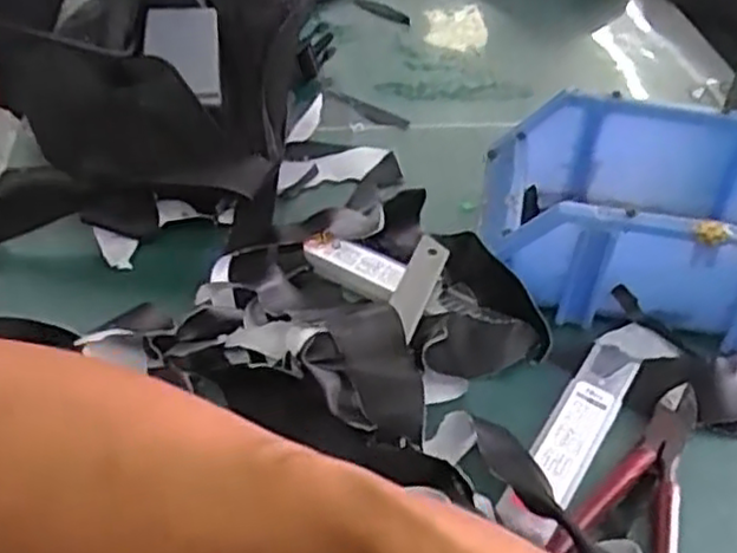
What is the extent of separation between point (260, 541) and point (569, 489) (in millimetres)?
175

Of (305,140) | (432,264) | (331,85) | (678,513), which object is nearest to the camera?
(678,513)

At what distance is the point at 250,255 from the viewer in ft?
1.461

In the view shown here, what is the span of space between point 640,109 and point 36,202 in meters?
0.346

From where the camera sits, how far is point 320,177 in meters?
0.514

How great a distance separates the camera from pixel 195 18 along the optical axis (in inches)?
22.16

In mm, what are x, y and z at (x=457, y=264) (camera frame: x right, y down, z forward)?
(50, -7, 443)

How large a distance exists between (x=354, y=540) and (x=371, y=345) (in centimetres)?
18.2

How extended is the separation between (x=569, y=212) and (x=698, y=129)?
0.137 meters

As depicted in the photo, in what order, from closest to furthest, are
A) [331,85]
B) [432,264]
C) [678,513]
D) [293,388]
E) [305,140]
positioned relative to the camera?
[678,513] → [293,388] → [432,264] → [305,140] → [331,85]

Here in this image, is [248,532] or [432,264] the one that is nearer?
[248,532]

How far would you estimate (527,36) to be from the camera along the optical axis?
83.0 cm

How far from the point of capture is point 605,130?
1.544ft

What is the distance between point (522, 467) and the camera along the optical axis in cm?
34.1

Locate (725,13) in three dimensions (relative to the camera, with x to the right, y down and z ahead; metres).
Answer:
(0.344, -0.253, 0.753)

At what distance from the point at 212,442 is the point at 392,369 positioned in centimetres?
15.3

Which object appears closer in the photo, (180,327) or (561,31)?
(180,327)

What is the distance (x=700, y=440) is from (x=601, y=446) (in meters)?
0.053

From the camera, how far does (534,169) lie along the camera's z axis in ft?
1.634

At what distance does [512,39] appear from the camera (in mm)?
829

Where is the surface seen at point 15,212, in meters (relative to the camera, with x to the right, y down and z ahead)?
(-0.194, -0.036, 0.451)

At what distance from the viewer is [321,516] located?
0.209 metres

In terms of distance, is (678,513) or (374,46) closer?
(678,513)
